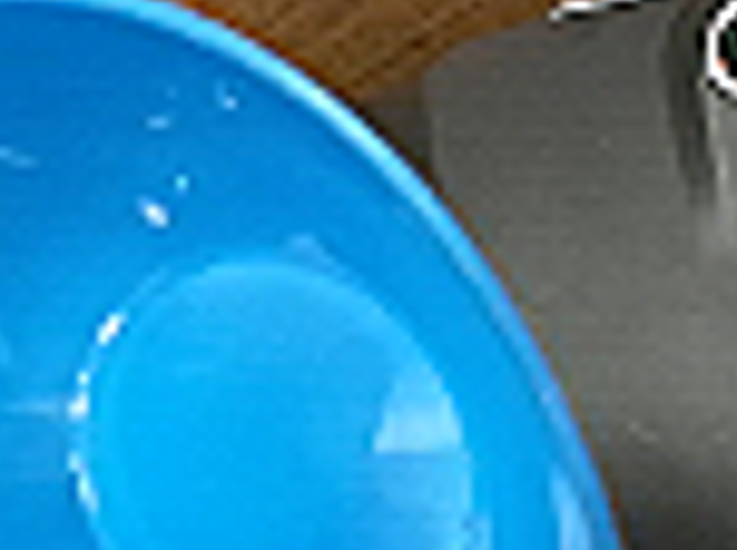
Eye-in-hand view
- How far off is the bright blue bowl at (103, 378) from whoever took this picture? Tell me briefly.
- Approximately 20cm.
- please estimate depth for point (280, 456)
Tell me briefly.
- Estimated at 18cm.
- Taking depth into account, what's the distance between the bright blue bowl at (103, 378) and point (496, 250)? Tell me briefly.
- Looks like 29cm.
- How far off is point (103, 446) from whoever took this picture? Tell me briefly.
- It's about 20cm away.
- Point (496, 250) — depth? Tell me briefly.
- 46cm from the camera.
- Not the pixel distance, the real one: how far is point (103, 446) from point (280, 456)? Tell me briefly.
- Just about 5cm.
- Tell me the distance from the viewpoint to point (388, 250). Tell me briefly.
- Point (388, 250) sits about 16cm away.
